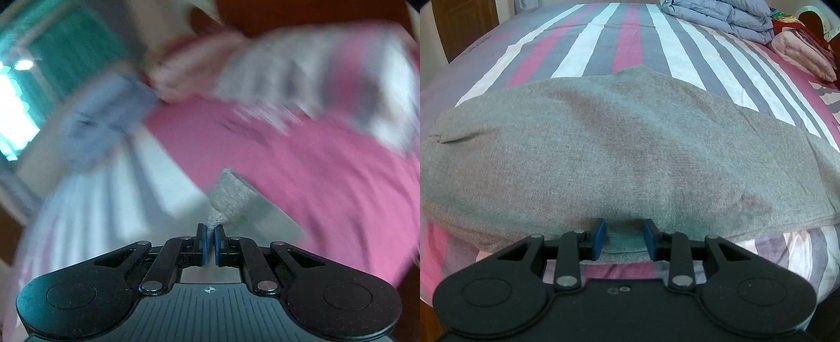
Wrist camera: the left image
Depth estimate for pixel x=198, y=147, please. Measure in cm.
Roughly 39.3 centimetres.
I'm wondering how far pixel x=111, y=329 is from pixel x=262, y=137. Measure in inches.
roughly 12.8 inches
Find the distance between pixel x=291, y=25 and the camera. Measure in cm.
Estimated at 55.1 centimetres.
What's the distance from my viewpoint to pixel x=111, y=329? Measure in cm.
3.5 centimetres from the camera.
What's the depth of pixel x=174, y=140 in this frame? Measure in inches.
Maybe 18.5 inches.
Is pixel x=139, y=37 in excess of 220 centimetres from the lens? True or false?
False.
